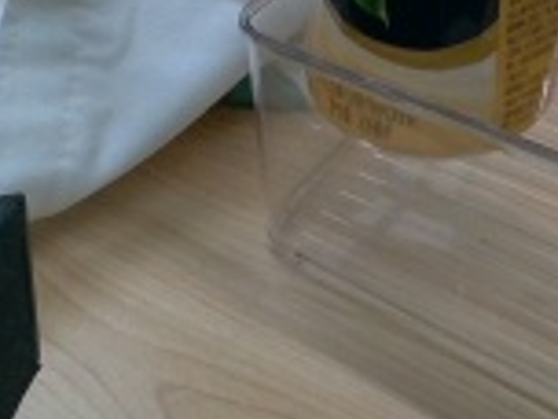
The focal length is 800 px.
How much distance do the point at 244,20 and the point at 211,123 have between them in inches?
3.94

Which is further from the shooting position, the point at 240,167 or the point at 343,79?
the point at 240,167

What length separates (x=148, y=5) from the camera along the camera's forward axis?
0.748ft

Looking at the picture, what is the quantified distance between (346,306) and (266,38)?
0.082m

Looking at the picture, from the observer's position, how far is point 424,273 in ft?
0.750

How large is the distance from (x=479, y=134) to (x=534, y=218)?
8.1 cm

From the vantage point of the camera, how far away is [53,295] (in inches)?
9.10

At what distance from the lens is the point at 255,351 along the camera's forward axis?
0.704 feet

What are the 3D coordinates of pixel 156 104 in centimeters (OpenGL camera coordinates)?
(-3.5, 3.0, -22.7)

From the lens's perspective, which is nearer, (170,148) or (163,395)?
(163,395)

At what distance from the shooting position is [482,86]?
0.174 metres

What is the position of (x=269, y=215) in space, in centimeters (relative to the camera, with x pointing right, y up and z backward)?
(-0.3, -0.1, -23.4)

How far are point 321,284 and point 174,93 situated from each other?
0.226 feet

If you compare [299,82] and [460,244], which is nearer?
[299,82]

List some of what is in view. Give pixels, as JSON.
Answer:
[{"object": "clear tray", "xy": [530, 240]}]

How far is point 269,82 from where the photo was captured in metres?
0.192

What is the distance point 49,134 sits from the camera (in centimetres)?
21.7

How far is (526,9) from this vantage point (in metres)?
0.167
